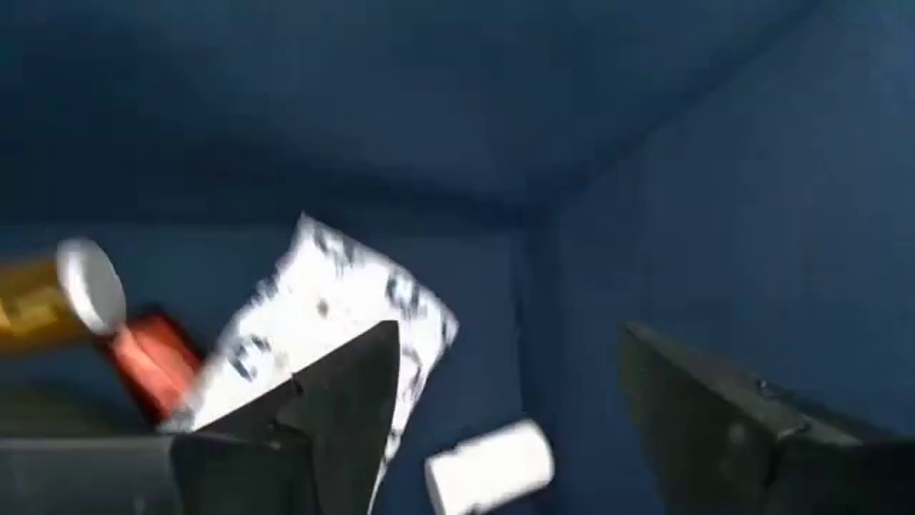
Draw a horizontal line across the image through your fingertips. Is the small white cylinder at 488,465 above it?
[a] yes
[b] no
b
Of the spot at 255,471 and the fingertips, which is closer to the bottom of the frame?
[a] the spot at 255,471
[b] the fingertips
a
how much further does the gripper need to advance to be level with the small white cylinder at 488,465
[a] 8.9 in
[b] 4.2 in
b
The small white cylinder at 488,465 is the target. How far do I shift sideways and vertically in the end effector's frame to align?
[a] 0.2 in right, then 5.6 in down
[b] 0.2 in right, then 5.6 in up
a
